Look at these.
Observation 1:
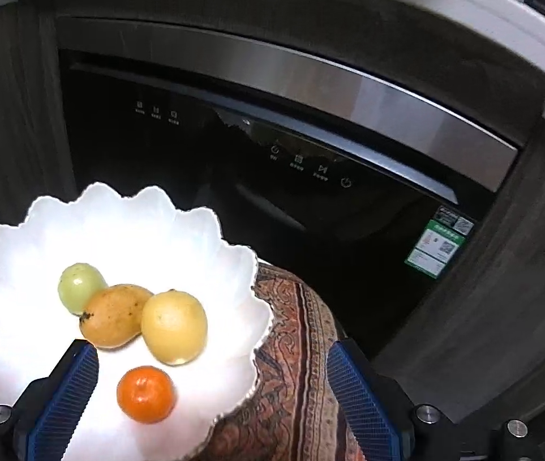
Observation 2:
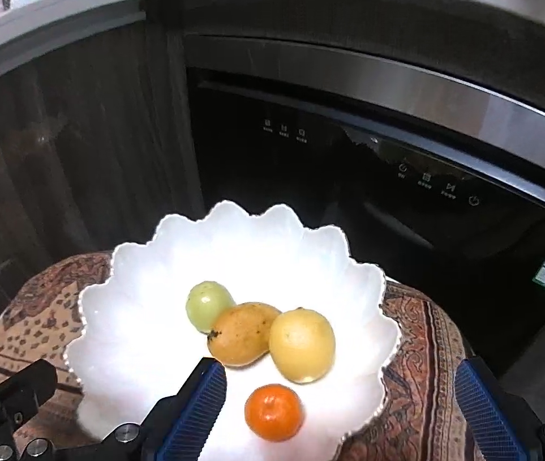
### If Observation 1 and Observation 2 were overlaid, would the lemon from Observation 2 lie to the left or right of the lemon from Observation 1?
Right.

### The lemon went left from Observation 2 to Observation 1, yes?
Yes.

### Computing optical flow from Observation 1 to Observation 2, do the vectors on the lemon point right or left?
Right.

